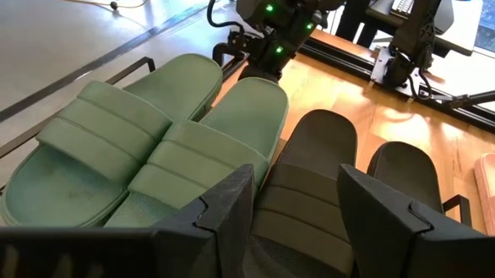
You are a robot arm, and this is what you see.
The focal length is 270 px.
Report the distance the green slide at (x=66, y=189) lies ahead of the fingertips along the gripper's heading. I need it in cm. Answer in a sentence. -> The forward offset of the green slide at (x=66, y=189) from the gripper's fingertips along the gripper's pointing direction is 7.3 cm.
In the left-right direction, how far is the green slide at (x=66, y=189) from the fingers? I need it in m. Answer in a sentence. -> The lateral shift required before the jaws line up with the green slide at (x=66, y=189) is 0.161 m to the left.
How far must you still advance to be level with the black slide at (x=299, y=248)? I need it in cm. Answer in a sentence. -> The approach-axis offset between the TCP and the black slide at (x=299, y=248) is 5.6 cm.
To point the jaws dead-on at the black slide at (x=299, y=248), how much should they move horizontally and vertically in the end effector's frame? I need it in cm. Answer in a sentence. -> The in-plane displacement from the gripper axis to the black slide at (x=299, y=248) amounts to 0.8 cm to the right and 8.9 cm down.
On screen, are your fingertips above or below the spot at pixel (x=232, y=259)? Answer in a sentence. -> The fingertips appear above the spot at pixel (x=232, y=259) in the picture.
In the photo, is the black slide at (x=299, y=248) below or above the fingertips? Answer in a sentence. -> The black slide at (x=299, y=248) appears below the fingertips in the photo.
